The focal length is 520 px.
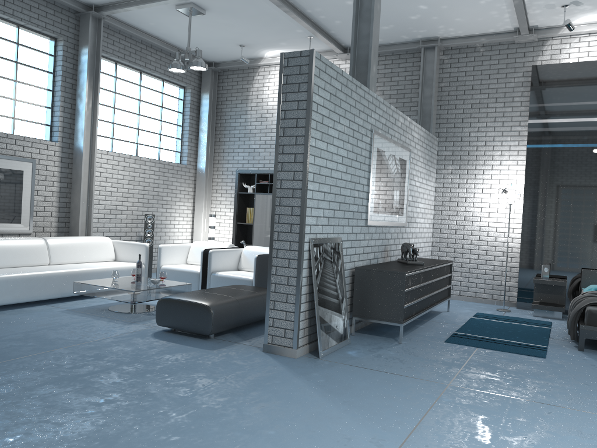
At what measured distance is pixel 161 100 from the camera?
9.41 metres

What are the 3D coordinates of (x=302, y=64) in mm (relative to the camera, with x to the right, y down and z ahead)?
(31, -1297, 4206)

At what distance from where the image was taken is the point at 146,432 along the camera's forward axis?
265 cm

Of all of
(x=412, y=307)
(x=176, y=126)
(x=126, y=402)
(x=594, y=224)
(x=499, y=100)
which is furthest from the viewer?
(x=176, y=126)

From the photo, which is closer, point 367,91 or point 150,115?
point 367,91

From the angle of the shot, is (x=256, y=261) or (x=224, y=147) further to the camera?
(x=224, y=147)

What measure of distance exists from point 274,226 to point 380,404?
169cm

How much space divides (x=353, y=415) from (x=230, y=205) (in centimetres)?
726

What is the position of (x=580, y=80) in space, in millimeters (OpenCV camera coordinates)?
(3887, -1977, 7114)

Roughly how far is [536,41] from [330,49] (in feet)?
10.4

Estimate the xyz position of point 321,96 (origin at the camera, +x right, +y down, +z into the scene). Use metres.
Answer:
(0.19, -1.07, 4.34)

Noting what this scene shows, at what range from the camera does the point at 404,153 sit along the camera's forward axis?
6527 millimetres

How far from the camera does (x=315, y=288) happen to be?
4.27 m

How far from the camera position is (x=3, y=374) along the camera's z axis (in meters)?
3.40

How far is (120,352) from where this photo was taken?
4.09 m

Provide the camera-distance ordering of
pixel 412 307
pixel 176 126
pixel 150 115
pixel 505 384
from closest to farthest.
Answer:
1. pixel 505 384
2. pixel 412 307
3. pixel 150 115
4. pixel 176 126

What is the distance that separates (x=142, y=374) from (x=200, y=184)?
6645mm

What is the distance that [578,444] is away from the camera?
2.81 metres

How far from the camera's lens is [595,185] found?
7.02 metres

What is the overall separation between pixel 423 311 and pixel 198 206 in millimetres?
5582

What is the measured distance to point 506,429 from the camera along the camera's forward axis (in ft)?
9.72

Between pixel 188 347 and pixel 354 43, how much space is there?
3.54 m

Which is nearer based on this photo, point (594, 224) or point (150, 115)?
point (594, 224)
